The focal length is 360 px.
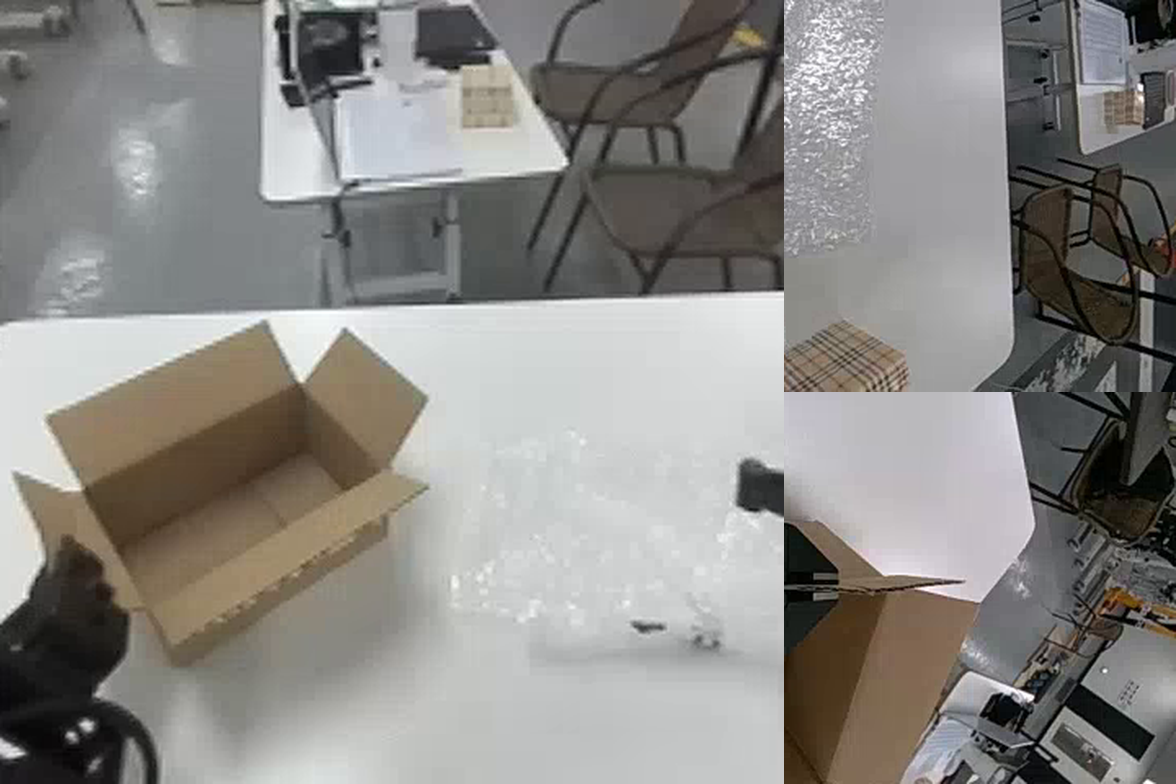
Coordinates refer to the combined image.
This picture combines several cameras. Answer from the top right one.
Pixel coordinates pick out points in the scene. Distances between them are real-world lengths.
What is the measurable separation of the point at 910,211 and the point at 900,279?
0.282 feet

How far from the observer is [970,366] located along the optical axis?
1.805ft

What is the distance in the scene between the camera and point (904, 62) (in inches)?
16.67

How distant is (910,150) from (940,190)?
0.235 ft

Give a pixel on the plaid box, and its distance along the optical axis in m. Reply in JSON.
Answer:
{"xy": [838, 359], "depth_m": 0.299}

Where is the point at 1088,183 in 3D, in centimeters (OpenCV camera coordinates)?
(57.3, -6.5, 193.1)

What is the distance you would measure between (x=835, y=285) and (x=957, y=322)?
0.716ft

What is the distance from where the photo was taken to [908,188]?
438 mm

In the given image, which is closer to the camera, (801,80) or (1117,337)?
(801,80)

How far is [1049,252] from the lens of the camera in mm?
1581

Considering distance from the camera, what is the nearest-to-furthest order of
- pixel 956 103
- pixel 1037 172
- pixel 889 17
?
1. pixel 889 17
2. pixel 956 103
3. pixel 1037 172

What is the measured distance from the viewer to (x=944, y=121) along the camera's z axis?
481 millimetres

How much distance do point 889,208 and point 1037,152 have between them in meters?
1.923

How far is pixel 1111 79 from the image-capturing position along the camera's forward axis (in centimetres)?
119.5

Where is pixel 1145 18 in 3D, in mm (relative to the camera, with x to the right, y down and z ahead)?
(608, -654, 1342)

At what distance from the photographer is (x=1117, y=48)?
122.4 cm

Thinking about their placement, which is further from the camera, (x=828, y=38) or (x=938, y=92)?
(x=938, y=92)

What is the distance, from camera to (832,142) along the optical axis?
31.3 cm
